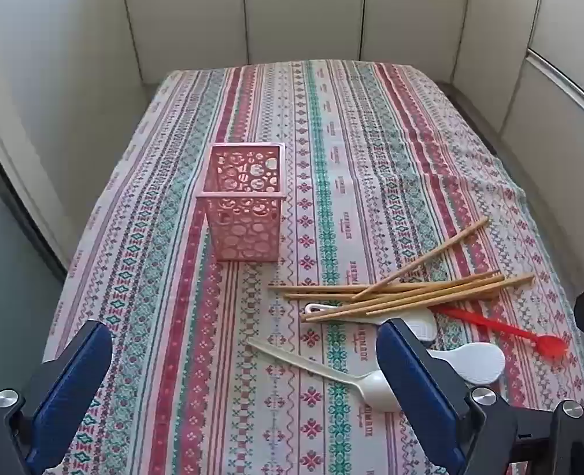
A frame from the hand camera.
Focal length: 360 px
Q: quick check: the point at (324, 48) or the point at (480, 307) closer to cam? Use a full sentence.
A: The nearer to the camera, of the point at (324, 48) and the point at (480, 307), is the point at (480, 307).
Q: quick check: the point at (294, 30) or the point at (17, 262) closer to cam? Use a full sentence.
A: The nearer to the camera, of the point at (294, 30) and the point at (17, 262), is the point at (17, 262).
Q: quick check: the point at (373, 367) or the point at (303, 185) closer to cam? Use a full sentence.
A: The nearer to the camera, of the point at (373, 367) and the point at (303, 185), is the point at (373, 367).
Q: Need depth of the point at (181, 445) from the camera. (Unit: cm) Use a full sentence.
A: The point at (181, 445) has a depth from the camera of 24.9 cm.
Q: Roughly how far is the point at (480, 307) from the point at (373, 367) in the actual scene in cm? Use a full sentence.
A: The Euclidean distance from the point at (480, 307) to the point at (373, 367) measures 14.6 cm.
